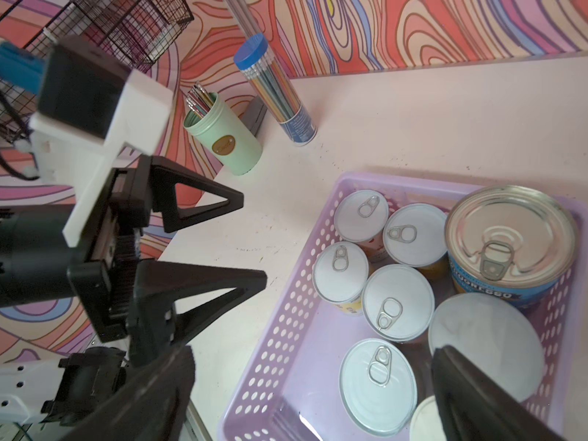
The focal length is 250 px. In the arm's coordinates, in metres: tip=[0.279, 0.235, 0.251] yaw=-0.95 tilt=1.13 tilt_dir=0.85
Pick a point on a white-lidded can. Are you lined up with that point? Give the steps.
White-lidded can: pixel (376, 377)
Going straight down, the gripper lands at: (402, 387)
Error right in the image ≈ -0.024 m
Error up in the image ≈ 0.008 m
Image right, in the arm's axes = (cos(yaw), sin(yaw)) = (cos(-0.95), sin(-0.95)) = (0.582, -0.813)
Image up, in the arm's axes = (-sin(yaw), cos(yaw)) = (0.813, 0.582)
Move = error right · image right + error up · image up = -0.024 · (0.582, -0.813) + 0.008 · (0.813, 0.582) = (-0.007, 0.024) m
Target = tip + move = (0.279, 0.235) + (-0.007, 0.024) = (0.272, 0.259) m
Distance to move = √((-0.007)² + 0.024²) = 0.025 m
Lined up (within 0.02 m)? 0.025 ≥ 0.02, so no
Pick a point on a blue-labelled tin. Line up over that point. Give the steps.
Blue-labelled tin: pixel (511, 233)
Going straight down, the gripper lands at: (402, 387)
Error right in the image ≈ 0.115 m
Error up in the image ≈ 0.096 m
Image right, in the arm's axes = (cos(yaw), sin(yaw)) = (cos(-0.95), sin(-0.95)) = (0.582, -0.813)
Image up, in the arm's axes = (-sin(yaw), cos(yaw)) = (0.813, 0.582)
Move = error right · image right + error up · image up = 0.115 · (0.582, -0.813) + 0.096 · (0.813, 0.582) = (0.145, -0.038) m
Target = tip + move = (0.279, 0.235) + (0.145, -0.038) = (0.424, 0.197) m
Distance to move = √(0.145² + (-0.038)²) = 0.150 m
Lined up to begin with (within 0.02 m)? 0.150 ≥ 0.02, so no
